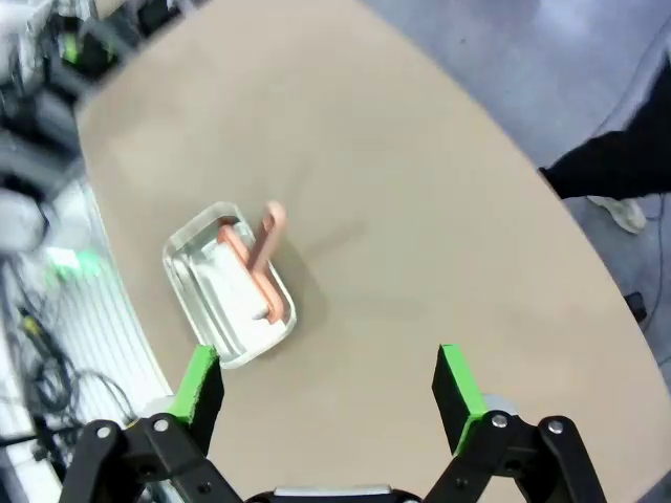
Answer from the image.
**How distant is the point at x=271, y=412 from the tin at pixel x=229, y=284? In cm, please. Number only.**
18.2

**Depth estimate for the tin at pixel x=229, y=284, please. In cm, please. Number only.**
50.8

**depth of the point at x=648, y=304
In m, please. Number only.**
1.081

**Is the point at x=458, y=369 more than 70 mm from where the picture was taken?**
yes

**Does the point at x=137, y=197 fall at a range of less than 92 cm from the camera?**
yes

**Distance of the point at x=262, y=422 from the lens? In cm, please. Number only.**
46.7

